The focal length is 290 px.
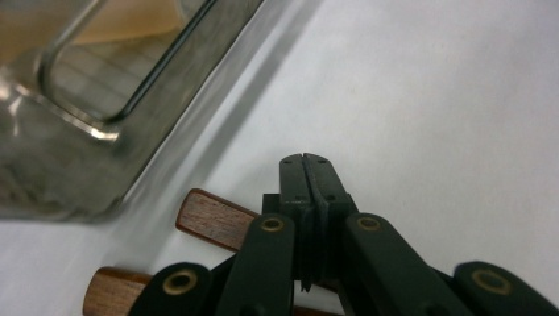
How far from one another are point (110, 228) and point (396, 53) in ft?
0.462

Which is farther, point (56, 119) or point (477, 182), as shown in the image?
point (477, 182)

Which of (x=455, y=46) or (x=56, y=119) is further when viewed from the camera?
(x=455, y=46)

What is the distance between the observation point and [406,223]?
0.355 ft

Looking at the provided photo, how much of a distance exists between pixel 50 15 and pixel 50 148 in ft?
0.335

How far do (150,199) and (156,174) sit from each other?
0.033 feet

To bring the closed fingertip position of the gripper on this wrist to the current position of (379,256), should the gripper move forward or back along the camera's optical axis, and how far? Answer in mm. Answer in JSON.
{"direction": "back", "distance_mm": 56}

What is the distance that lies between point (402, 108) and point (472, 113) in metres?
0.029

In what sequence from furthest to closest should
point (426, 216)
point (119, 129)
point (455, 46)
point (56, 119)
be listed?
point (455, 46) → point (426, 216) → point (119, 129) → point (56, 119)

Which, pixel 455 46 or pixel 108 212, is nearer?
pixel 108 212

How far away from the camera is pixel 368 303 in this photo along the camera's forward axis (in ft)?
0.204

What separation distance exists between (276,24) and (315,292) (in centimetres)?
11.5

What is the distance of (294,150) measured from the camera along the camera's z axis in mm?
117

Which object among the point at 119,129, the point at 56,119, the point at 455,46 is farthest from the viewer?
the point at 455,46

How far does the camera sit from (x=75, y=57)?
0.410 feet

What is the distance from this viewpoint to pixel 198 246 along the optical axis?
0.107 metres

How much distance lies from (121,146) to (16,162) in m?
0.031

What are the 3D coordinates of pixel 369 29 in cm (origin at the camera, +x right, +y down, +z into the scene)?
(4.2, -6.0, 13.2)

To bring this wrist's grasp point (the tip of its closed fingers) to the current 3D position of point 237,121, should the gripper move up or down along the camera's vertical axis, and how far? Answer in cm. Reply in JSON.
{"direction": "up", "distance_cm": 2.3}

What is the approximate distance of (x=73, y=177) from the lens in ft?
0.265

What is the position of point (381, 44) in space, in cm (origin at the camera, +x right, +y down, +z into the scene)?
(4.7, -5.2, 13.0)

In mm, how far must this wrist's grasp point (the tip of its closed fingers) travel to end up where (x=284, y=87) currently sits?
41

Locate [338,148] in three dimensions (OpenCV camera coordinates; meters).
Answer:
(0.024, -0.004, 0.117)

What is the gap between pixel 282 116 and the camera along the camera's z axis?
0.396 ft

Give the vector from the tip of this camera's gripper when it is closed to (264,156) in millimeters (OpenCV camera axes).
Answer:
(-16, -8, 3)

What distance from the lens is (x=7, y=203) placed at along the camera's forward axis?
0.067 m

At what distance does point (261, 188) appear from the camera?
0.112m
